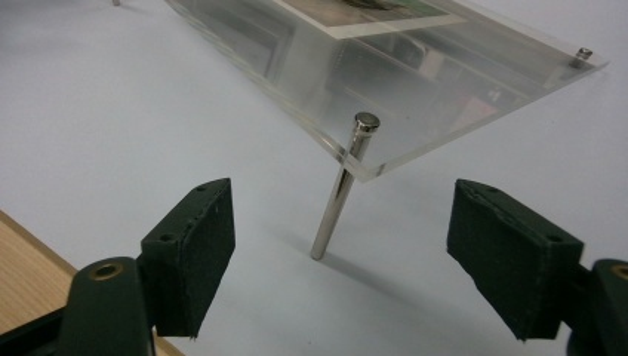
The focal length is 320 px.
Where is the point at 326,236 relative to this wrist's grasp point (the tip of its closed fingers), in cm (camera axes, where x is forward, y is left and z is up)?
(1.7, 0.3, -1.5)

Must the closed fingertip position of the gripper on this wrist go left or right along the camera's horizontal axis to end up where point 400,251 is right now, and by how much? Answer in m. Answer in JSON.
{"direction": "right", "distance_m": 0.030}

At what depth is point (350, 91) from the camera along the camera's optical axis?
0.670 ft

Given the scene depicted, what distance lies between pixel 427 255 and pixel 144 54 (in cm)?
23.6

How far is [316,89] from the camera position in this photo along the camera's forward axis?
0.20m

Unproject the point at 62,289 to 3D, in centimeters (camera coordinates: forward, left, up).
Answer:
(12.7, 9.9, -4.4)

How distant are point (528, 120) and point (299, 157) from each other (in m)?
0.14

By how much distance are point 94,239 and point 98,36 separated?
191mm

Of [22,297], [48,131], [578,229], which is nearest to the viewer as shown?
[22,297]

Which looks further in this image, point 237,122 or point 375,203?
point 237,122

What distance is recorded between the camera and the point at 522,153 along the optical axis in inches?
6.92

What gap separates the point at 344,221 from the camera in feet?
0.49

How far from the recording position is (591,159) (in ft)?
0.57

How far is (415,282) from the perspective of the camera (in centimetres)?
13.2

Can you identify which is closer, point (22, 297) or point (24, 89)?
point (22, 297)

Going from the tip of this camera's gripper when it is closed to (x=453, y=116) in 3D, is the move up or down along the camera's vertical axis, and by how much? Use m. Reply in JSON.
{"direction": "up", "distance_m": 0.045}

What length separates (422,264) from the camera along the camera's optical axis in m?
0.14

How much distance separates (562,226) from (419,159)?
71 millimetres

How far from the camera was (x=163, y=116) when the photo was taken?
0.636 feet

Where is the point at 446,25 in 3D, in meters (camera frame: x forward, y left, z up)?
(0.258, -0.108, 0.123)

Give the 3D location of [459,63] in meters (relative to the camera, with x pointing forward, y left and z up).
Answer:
(0.225, -0.104, 0.081)

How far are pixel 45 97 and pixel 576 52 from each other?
36.9 centimetres

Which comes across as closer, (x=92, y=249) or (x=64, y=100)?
(x=92, y=249)

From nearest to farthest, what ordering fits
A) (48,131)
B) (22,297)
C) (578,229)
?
(22,297) → (578,229) → (48,131)

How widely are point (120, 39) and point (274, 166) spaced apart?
7.21 inches

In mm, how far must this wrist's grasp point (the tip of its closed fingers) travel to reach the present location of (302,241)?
39

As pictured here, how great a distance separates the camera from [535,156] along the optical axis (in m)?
0.17
